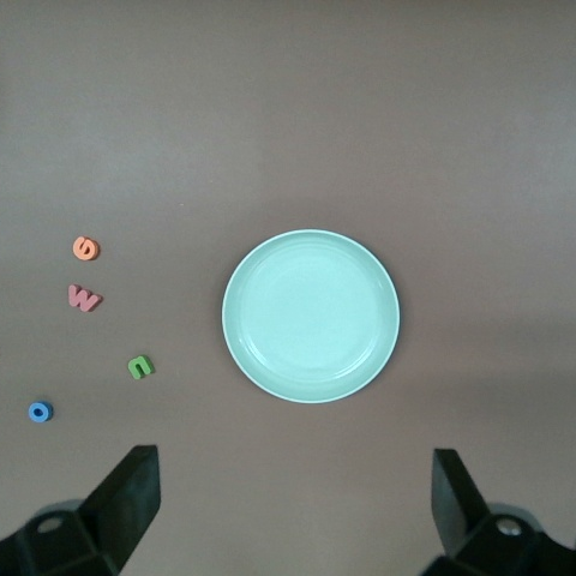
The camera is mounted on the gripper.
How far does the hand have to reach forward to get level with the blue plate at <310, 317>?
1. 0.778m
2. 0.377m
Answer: 2. 0.377m
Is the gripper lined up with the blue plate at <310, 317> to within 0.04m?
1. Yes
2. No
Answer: 1. Yes
